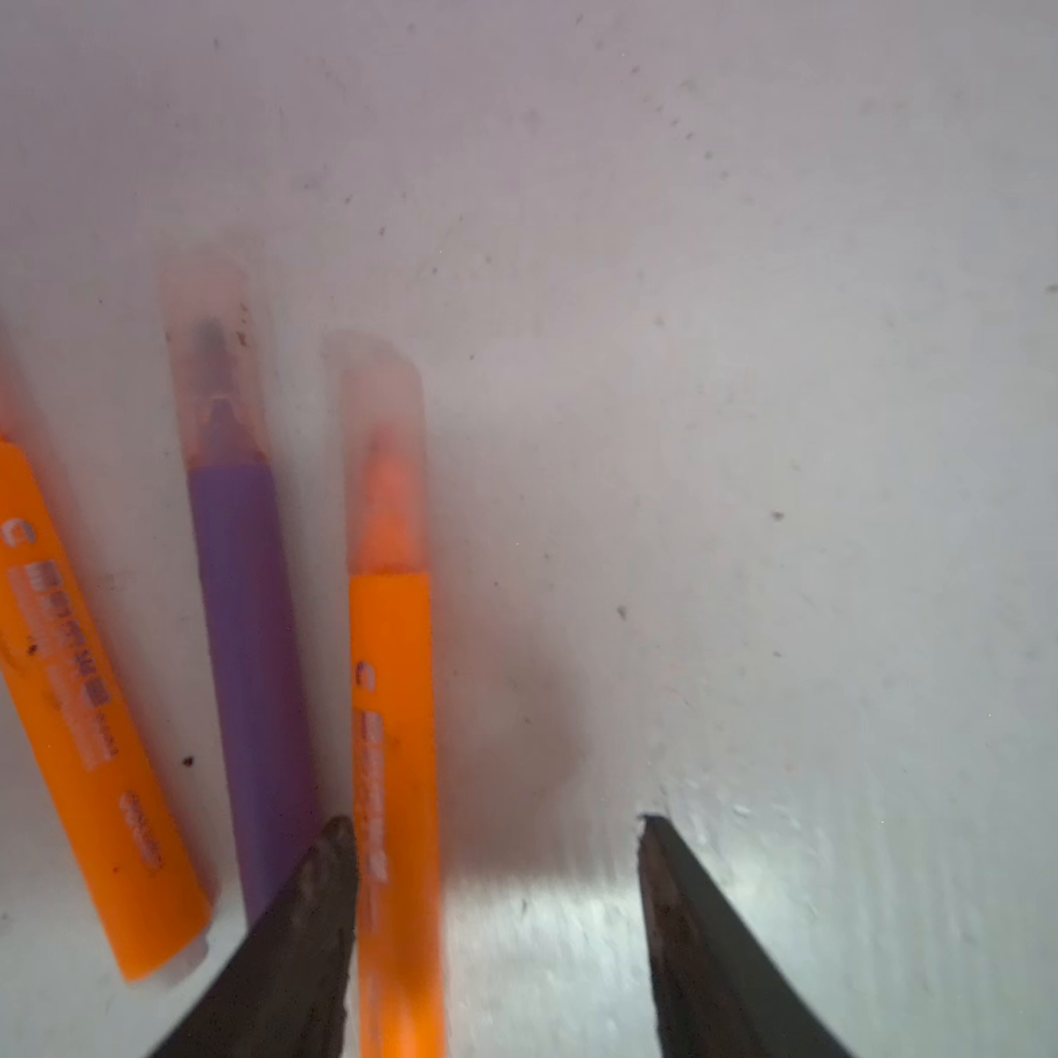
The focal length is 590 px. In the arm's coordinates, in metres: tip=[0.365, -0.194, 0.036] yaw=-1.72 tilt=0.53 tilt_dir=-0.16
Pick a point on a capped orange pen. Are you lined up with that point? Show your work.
Capped orange pen: pixel (391, 732)
Going straight down, the gripper lands at: (490, 802)
Gap right in the picture ≈ -0.018 m
Gap up in the picture ≈ 0.017 m
Picture right, in the arm's axes = (cos(yaw), sin(yaw)) = (cos(-1.72), sin(-1.72)) = (-0.149, -0.989)
Picture up, in the arm's axes = (-sin(yaw), cos(yaw)) = (0.989, -0.149)
Move = gap right · picture right + gap up · picture up = -0.018 · (-0.149, -0.989) + 0.017 · (0.989, -0.149) = (0.019, 0.015) m
Goal = tip + move = (0.365, -0.194) + (0.019, 0.015) = (0.384, -0.179) m
Distance to move = √(0.019² + 0.015²) = 0.024 m
Lined up (within 0.02 m)? 0.024 ≥ 0.02, so no
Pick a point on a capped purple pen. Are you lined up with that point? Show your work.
Capped purple pen: pixel (249, 686)
Going straight down, the gripper lands at: (490, 802)
Gap right in the picture ≈ -0.044 m
Gap up in the picture ≈ 0.024 m
Picture right, in the arm's axes = (cos(yaw), sin(yaw)) = (cos(-1.72), sin(-1.72)) = (-0.149, -0.989)
Picture up, in the arm's axes = (-sin(yaw), cos(yaw)) = (0.989, -0.149)
Move = gap right · picture right + gap up · picture up = -0.044 · (-0.149, -0.989) + 0.024 · (0.989, -0.149) = (0.030, 0.040) m
Goal = tip + move = (0.365, -0.194) + (0.030, 0.040) = (0.395, -0.154) m
Distance to move = √(0.030² + 0.040²) = 0.050 m
Lined up (within 0.02 m)? 0.050 ≥ 0.02, so no
